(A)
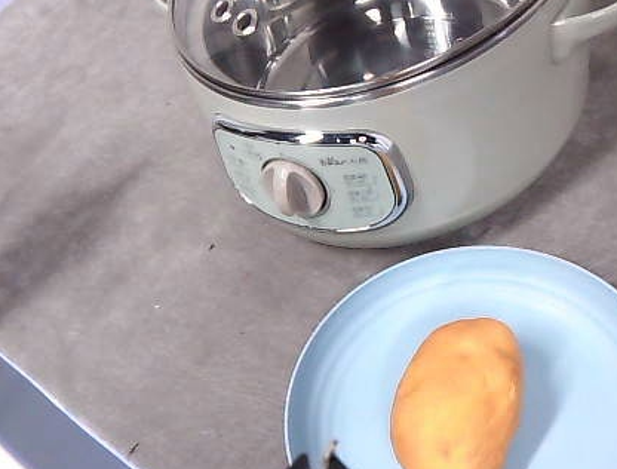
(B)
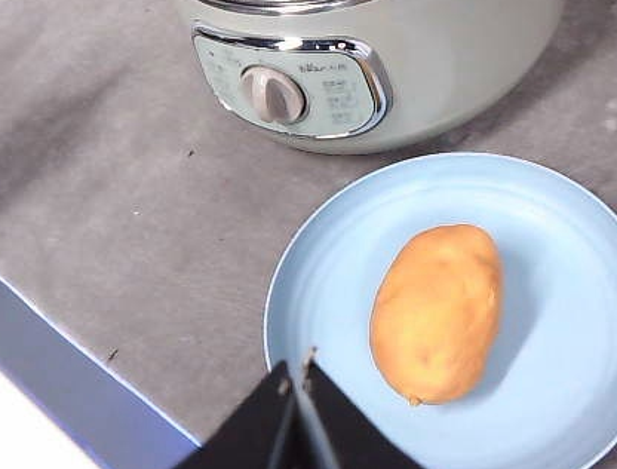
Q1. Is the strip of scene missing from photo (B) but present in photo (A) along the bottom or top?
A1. top

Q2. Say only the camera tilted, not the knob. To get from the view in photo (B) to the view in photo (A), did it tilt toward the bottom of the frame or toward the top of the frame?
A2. toward the top of the frame

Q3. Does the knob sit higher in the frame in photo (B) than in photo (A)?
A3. yes

